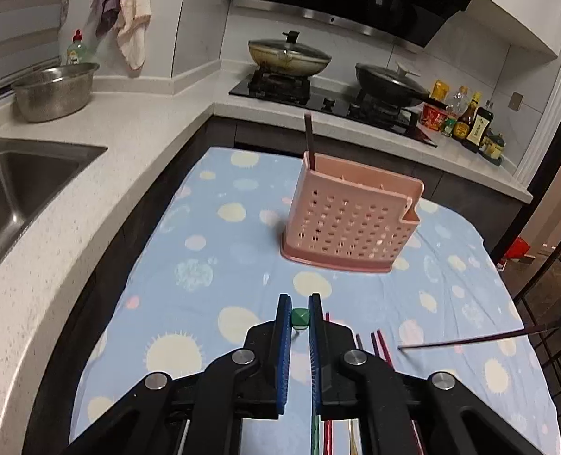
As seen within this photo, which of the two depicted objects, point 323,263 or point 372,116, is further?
point 372,116

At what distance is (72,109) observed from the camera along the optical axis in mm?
548

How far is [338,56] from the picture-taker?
1.138 m

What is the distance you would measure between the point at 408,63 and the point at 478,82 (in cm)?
43.9

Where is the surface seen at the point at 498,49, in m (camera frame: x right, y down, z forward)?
(1.149, -0.970, 0.964)

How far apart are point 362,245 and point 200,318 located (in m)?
0.239

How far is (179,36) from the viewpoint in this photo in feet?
2.130

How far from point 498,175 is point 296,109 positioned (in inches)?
34.74

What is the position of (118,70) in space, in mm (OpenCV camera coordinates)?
(-509, -480, 681)

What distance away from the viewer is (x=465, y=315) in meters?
0.386

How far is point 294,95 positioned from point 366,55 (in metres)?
0.509

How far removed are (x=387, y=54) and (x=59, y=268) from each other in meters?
1.435

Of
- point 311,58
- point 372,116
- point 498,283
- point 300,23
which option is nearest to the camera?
point 498,283

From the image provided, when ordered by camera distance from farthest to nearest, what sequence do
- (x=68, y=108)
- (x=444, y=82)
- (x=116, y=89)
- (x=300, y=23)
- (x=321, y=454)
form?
(x=444, y=82) → (x=300, y=23) → (x=116, y=89) → (x=68, y=108) → (x=321, y=454)

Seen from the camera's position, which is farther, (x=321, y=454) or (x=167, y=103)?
(x=167, y=103)

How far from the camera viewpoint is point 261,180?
1.828 feet

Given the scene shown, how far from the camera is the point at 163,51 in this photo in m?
0.658

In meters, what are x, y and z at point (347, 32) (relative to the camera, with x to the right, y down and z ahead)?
(0.291, -0.900, 1.062)

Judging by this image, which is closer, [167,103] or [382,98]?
[167,103]

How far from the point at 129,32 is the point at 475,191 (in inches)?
50.59

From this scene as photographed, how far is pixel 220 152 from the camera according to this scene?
24.34 inches

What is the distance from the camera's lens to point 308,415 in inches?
9.56

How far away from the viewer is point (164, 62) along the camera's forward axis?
678 mm
